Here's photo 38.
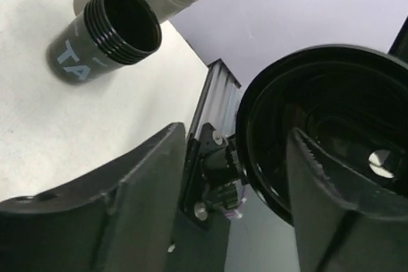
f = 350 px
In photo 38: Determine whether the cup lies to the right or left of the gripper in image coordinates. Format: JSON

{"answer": "left"}

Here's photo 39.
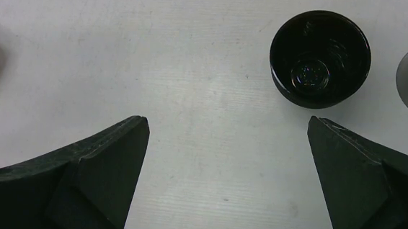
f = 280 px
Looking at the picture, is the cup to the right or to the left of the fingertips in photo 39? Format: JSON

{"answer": "right"}

